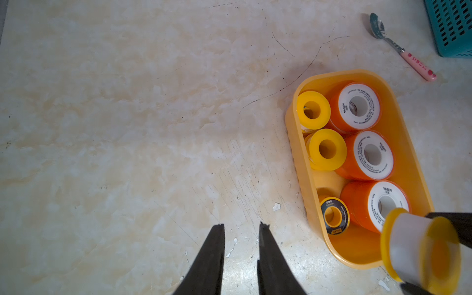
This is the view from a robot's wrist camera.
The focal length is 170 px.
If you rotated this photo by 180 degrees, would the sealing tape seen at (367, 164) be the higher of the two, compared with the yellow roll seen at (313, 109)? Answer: Yes.
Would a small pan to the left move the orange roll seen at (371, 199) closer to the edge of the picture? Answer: Yes.
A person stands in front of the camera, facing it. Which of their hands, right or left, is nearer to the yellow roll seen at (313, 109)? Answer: Left.
